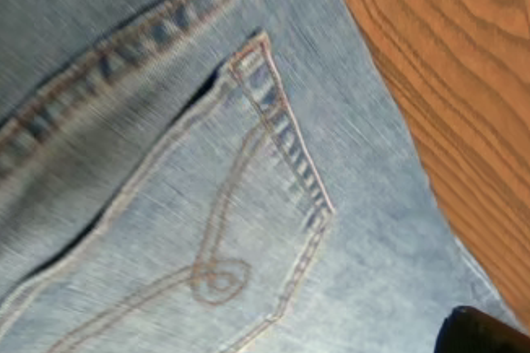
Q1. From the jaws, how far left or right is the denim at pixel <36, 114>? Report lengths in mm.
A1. left by 46

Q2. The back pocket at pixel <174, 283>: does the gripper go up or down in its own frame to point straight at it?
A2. down

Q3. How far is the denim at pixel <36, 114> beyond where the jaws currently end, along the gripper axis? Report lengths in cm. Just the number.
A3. 7.7

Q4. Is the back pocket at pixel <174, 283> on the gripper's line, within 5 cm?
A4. no

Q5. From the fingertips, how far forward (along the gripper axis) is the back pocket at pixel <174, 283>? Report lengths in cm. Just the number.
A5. 10.4

